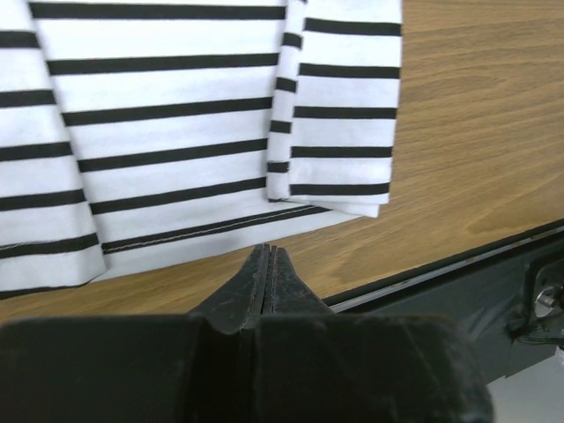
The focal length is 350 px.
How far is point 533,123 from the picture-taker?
0.756ft

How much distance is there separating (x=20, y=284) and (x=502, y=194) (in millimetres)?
284

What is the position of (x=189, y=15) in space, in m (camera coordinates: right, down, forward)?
(-0.038, -0.081, 0.138)

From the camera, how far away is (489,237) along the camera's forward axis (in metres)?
0.250

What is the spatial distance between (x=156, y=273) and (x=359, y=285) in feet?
0.399

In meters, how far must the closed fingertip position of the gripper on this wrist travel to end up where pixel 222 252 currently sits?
0.037

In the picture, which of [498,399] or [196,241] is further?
[498,399]

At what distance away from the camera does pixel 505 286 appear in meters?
0.276

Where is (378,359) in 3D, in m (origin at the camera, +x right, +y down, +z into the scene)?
(0.009, 0.013, 0.031)

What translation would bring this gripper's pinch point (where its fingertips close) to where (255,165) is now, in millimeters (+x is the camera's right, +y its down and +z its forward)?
(-8, -41, 18)

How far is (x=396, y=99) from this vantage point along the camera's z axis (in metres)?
0.169

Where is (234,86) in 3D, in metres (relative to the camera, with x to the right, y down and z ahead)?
(-0.022, -0.058, 0.153)

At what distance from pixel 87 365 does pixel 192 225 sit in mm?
137

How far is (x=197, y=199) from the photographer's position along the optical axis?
0.533ft

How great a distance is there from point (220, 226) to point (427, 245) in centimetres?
14.0

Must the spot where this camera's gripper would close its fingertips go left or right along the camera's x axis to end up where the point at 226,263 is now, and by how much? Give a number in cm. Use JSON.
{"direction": "left", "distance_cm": 2.4}

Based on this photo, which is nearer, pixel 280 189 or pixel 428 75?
pixel 280 189

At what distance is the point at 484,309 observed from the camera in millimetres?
274

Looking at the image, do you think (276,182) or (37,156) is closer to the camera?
(37,156)

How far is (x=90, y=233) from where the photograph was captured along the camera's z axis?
144 mm

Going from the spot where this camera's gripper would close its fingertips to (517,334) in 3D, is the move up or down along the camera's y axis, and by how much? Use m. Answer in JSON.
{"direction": "down", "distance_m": 0.088}

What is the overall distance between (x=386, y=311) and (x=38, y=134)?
0.215 m

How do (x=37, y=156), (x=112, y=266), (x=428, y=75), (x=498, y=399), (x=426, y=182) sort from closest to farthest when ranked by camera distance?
(x=37, y=156)
(x=112, y=266)
(x=428, y=75)
(x=426, y=182)
(x=498, y=399)

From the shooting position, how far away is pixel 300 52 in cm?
15.3

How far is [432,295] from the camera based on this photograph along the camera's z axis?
24.6 centimetres

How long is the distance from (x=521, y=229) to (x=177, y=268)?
0.251m

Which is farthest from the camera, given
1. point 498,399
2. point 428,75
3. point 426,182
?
point 498,399
